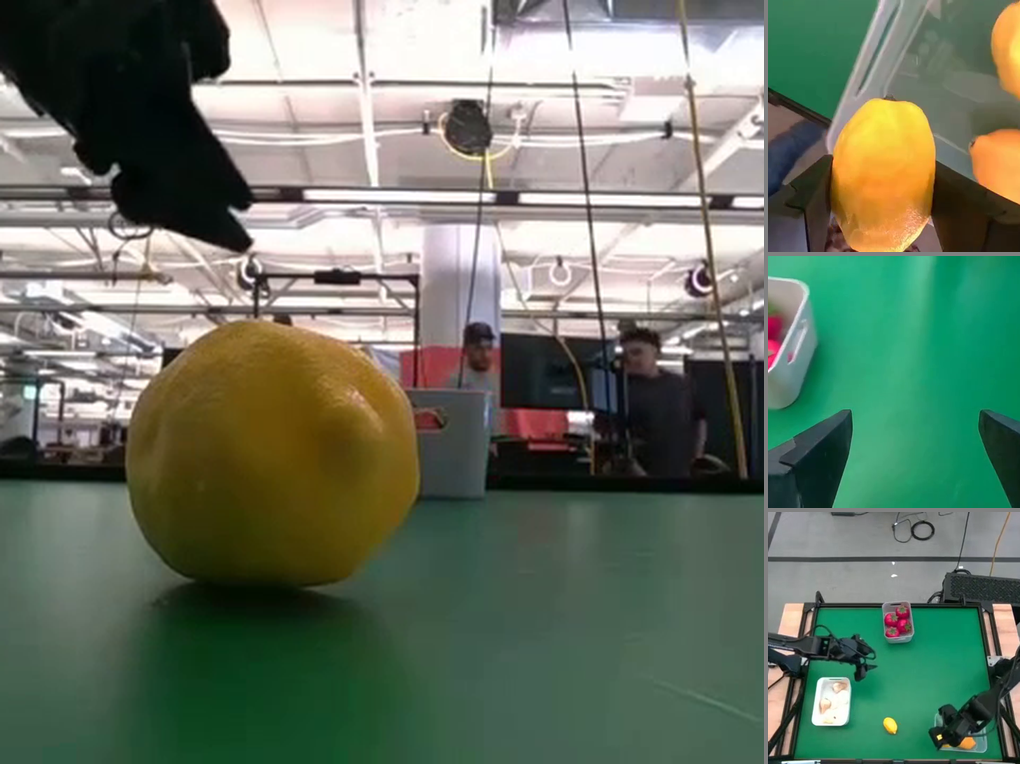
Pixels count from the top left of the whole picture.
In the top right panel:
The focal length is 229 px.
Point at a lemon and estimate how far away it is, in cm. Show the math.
Location: (881, 171)
Endpoints: (832, 173), (934, 178)
Span in the image = √((934 − 832)² + (178 − 173)²) = 102 px
Physical span ≈ 4.1 cm
Depth = focal length × physical span ÷ span in the image = 229 × 4.1 ÷ 102 = 9.2 cm
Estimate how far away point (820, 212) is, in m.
0.073
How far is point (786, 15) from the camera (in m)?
0.198
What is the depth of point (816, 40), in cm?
20.1
